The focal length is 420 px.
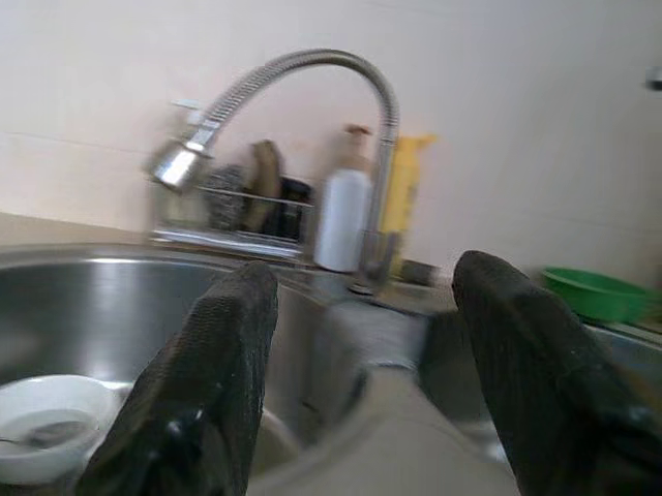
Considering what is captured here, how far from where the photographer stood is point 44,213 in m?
0.569

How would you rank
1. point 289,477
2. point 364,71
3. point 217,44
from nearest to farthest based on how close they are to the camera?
point 289,477
point 364,71
point 217,44

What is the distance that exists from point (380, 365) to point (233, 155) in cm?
36.8

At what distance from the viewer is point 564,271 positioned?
648mm

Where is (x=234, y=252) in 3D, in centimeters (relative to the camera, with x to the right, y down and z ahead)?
(-12.0, 1.3, 51.9)

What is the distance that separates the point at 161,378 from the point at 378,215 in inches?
17.23

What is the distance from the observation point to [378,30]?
1.789 feet

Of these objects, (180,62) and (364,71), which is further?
(180,62)

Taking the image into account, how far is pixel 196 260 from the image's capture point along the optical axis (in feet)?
1.624

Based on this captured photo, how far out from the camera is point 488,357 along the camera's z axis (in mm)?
81

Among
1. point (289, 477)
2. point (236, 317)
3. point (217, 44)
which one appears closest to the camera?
point (236, 317)

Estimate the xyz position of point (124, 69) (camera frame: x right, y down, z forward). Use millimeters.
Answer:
(-270, -226, 545)

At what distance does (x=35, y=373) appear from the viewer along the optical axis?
1.341ft

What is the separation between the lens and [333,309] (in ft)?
1.419

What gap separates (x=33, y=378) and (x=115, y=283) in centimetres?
11.5

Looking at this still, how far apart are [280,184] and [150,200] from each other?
0.197 meters

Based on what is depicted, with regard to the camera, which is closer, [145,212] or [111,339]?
[111,339]

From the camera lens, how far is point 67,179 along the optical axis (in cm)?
56.7

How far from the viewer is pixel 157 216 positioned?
0.579 meters

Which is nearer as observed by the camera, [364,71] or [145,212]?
[364,71]

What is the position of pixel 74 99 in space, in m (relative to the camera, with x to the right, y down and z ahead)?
(-0.338, -0.188, 0.550)

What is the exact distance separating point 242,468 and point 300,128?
0.534m

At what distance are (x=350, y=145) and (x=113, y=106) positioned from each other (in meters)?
0.319
